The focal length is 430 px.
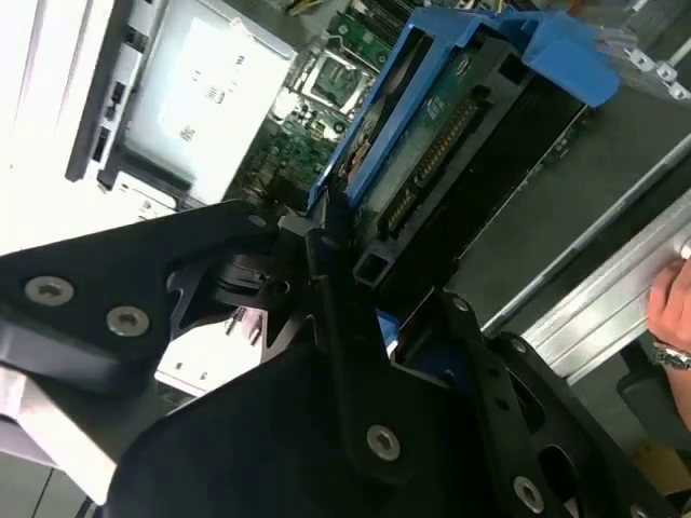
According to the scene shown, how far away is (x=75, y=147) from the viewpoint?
0.957 ft

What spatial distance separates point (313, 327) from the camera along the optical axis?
9.2cm

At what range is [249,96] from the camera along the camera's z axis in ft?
0.909

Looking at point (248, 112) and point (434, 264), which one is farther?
point (248, 112)

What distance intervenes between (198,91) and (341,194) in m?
0.169

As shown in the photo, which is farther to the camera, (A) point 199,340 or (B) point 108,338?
(A) point 199,340

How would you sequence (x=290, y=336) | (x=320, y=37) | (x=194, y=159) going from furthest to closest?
1. (x=320, y=37)
2. (x=194, y=159)
3. (x=290, y=336)

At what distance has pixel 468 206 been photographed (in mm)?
113

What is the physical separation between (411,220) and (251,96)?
0.663ft

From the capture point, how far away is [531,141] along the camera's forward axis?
0.103 meters

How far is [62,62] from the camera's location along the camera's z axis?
0.424m

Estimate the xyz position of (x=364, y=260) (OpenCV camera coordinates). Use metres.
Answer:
(0.006, 0.001, 0.121)

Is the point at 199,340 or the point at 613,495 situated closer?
the point at 613,495

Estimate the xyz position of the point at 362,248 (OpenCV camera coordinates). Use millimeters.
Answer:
(5, -2, 123)

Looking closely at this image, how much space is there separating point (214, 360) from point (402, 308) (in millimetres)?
567

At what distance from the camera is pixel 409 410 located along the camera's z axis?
2.97 inches

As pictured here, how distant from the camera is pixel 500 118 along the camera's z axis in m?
0.102

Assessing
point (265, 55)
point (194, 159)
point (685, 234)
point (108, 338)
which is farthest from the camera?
point (685, 234)

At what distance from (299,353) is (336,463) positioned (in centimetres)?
2.2

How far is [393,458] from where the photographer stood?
6.3cm

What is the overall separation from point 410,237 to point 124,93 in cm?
24.2

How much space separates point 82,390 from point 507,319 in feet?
1.865

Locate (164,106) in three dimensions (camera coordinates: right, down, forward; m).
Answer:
(-0.117, -0.099, 0.279)
